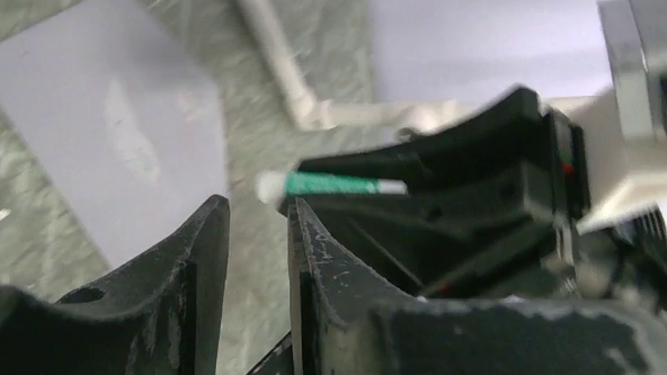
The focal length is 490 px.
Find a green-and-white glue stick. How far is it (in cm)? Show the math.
Location: (277, 184)
Edges: (256, 188), (406, 188)
Size in the image = 406 - 256 = 150 px
True size ≈ 7.7 cm
Distance from the camera = focal length × true size / size in the image = 490 × 7.7 / 150 = 25.2 cm
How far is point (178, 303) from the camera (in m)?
0.074
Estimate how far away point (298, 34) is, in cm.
59.8
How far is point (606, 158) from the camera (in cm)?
17.8
